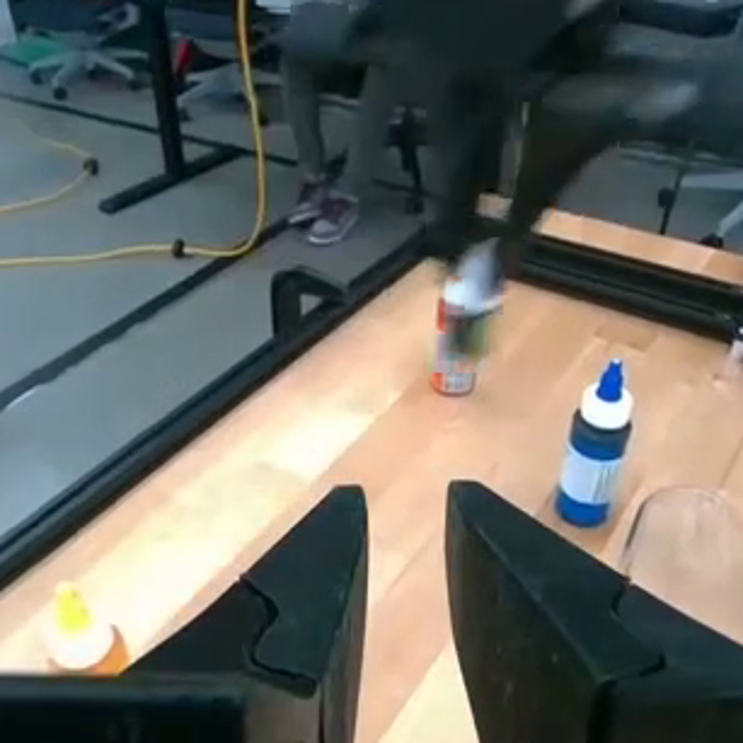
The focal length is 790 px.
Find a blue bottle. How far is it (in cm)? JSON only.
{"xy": [603, 419], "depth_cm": 47.9}
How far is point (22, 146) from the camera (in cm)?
357.0
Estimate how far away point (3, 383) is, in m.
2.093
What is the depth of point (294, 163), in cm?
338.6
